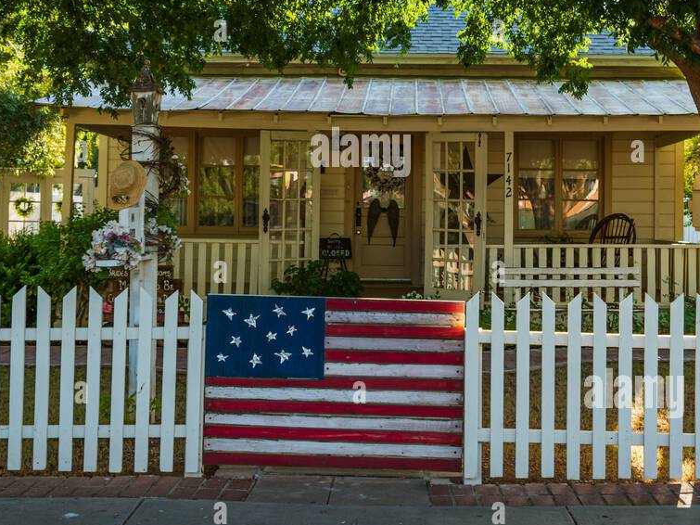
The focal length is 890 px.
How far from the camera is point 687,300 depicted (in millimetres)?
12167

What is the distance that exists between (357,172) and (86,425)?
30.7 feet

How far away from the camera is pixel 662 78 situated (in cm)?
1405

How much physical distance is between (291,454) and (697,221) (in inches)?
382

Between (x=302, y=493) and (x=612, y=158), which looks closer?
(x=302, y=493)

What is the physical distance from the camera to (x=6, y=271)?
1077cm

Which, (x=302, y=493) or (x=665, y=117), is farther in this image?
(x=665, y=117)

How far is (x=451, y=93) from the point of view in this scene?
12894mm

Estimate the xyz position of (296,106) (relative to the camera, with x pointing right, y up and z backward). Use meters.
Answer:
(-0.72, 2.09, -11.74)

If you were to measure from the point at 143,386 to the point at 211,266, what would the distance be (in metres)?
6.90

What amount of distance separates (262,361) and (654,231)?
1015 centimetres

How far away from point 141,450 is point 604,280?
25.7ft

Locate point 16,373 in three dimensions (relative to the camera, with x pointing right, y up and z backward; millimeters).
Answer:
(-2022, -666, -5466)

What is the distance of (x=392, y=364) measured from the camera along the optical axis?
17.9ft

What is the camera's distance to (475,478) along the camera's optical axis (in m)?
5.34

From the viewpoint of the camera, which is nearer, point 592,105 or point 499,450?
point 499,450

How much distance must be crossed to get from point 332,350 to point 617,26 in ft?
12.7

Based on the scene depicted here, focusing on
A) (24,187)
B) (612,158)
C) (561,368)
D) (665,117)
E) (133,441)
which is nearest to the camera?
(133,441)

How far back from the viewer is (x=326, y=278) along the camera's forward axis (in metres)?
12.6

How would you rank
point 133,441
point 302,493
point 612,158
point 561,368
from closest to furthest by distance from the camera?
point 302,493 → point 133,441 → point 561,368 → point 612,158

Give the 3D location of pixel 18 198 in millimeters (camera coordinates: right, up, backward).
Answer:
(-7391, 1446, -19789)

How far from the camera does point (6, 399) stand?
24.7ft

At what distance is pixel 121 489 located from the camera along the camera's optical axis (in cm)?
518
